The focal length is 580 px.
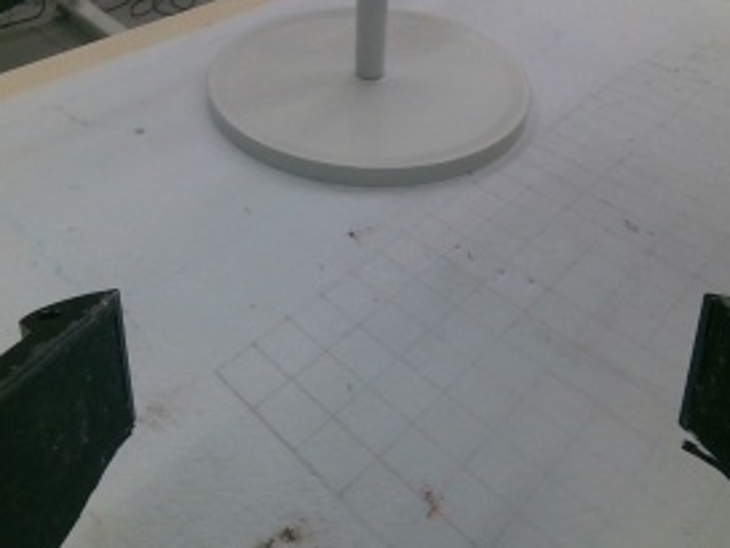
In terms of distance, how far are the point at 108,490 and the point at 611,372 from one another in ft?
0.653

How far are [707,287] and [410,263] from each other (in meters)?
0.141

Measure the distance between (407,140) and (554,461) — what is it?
19.2 centimetres

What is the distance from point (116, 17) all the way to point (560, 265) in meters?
1.994

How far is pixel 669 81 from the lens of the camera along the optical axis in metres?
0.418

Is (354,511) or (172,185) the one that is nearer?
(354,511)

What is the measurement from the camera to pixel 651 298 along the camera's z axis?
0.895ft

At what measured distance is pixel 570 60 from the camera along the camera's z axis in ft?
1.418

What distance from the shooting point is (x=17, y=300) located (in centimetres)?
25.1

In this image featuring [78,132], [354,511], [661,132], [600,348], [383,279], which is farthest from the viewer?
[661,132]

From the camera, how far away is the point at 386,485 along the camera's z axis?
0.204 meters

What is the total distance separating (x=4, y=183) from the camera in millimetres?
307

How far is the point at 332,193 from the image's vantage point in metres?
0.313

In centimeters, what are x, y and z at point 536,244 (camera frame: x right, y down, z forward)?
(8.5, -1.5, 29.3)

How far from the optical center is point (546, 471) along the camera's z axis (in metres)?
0.211

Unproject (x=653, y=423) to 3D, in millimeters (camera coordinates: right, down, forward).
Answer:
(112, 58, 227)

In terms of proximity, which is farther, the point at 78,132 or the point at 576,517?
the point at 78,132

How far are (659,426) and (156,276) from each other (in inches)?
8.72

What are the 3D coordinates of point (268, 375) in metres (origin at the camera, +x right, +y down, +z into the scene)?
(-0.039, 0.041, 0.233)

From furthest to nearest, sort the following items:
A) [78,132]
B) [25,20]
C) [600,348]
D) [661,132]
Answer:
1. [25,20]
2. [661,132]
3. [78,132]
4. [600,348]

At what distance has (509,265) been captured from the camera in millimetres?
283

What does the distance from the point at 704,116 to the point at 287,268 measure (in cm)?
30.1

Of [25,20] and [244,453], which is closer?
[244,453]
